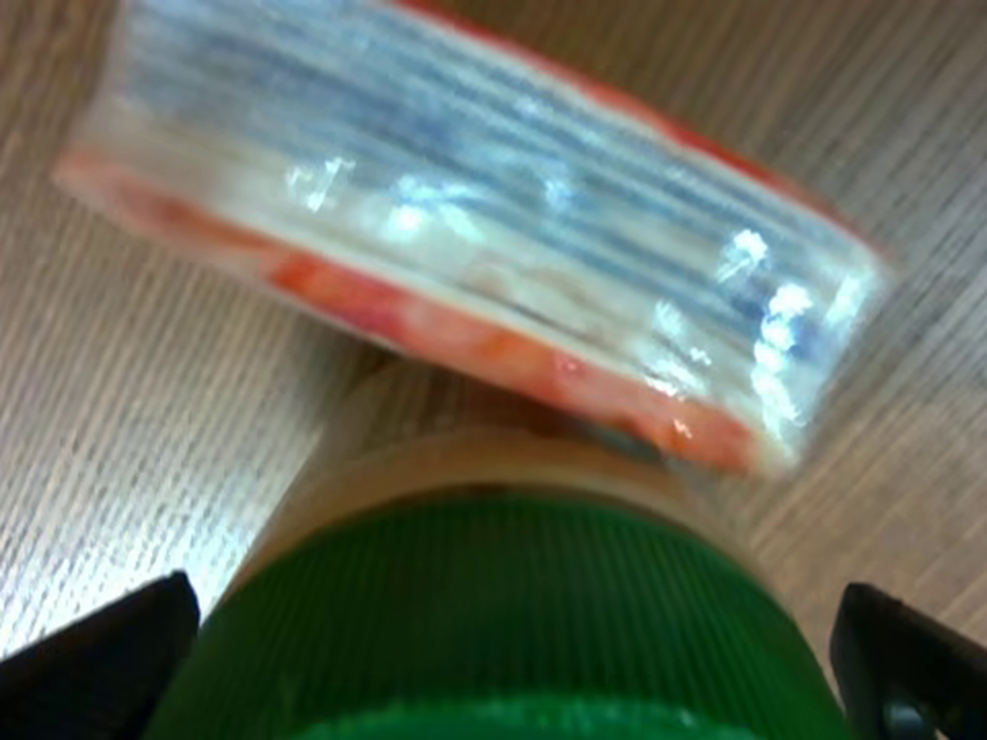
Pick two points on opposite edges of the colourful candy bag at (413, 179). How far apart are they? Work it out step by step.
Real size ≈ 12.9 cm
Edges: (113, 47), (833, 365)
Size in pixels = sqrt((833 - 113)^2 + (365 - 47)^2) = 787 px
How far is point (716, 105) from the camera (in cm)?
10.7
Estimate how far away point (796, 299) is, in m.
0.113
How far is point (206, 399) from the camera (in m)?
0.120
